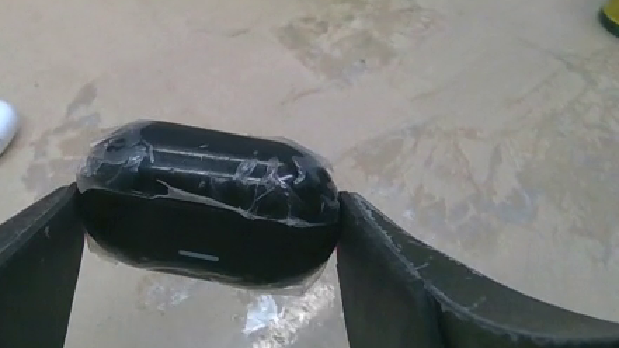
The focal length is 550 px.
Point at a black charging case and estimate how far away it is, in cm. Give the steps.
Location: (178, 199)
Edge pixels: (78, 184), (338, 225)
Apparent size = √((338 − 78)² + (225 − 184)²) = 263 px
Actual size ≈ 6.4 cm
Distance from the camera = focal length × actual size ÷ apparent size = 550 × 6.4 ÷ 263 = 13.4 cm
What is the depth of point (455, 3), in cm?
48.5
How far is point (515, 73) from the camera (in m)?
0.427
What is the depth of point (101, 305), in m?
0.280
